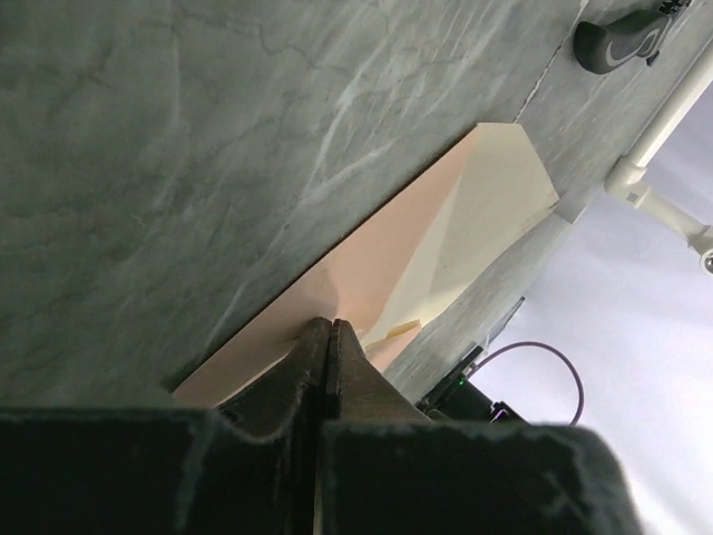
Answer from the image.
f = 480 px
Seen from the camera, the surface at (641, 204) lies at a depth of 58.9 centimetres.
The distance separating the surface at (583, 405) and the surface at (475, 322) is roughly 49.4 centimetres.
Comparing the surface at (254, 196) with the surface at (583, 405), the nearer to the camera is the surface at (254, 196).
